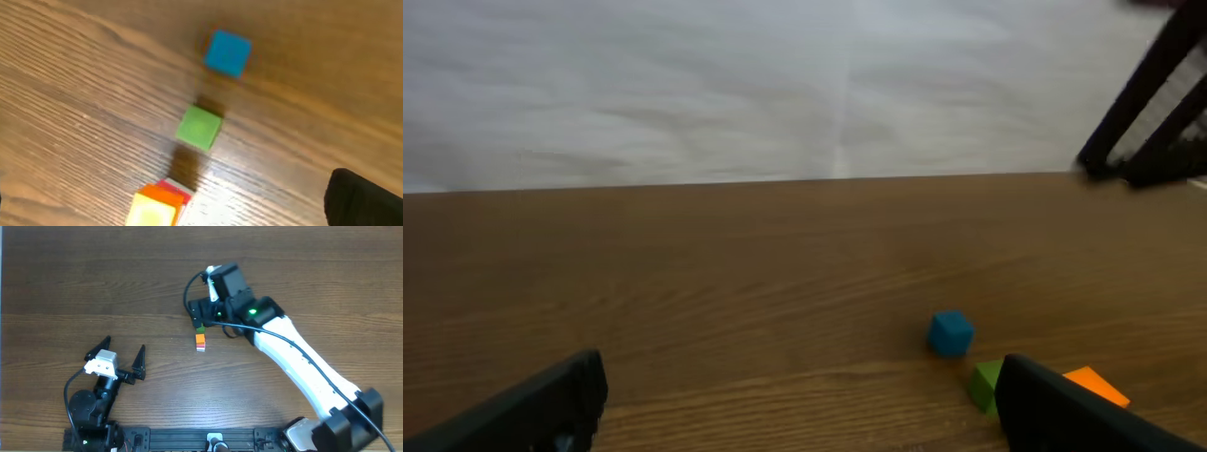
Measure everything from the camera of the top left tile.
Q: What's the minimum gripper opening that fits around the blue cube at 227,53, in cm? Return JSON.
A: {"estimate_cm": 3}
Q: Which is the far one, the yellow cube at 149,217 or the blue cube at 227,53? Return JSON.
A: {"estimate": "blue cube"}
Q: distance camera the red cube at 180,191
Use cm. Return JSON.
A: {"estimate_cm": 24}
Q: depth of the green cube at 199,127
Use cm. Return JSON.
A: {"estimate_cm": 25}
